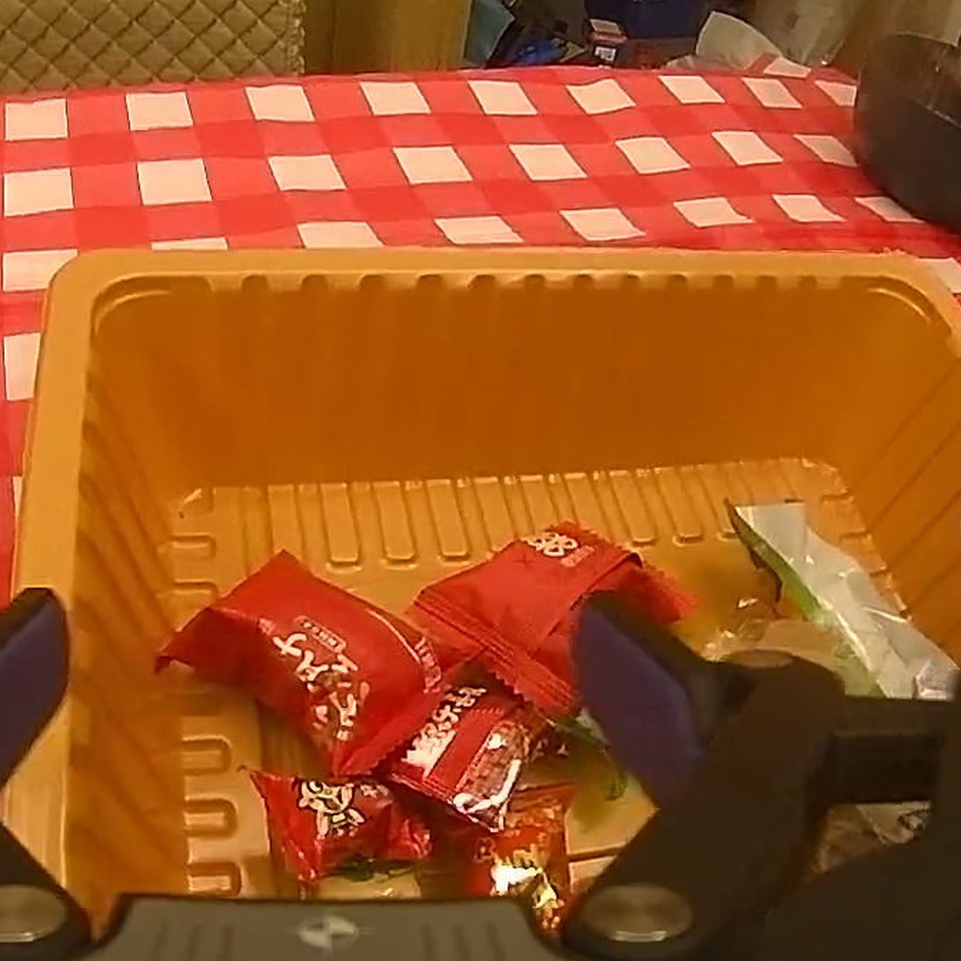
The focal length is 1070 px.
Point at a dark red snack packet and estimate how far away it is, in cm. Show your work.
Location: (349, 672)
Endpoints: (214, 602), (417, 728)
Size in the image = sqrt((417 - 214)^2 + (728 - 602)^2) = 239 px
Actual size: about 5.5 cm
Distance from the camera = focal length * actual size / size in the image = 1070 * 5.5 / 239 = 24.6 cm
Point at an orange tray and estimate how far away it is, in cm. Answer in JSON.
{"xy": [381, 415], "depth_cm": 30.4}
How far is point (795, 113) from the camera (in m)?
0.527
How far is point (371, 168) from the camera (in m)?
0.447
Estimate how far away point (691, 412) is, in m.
0.318
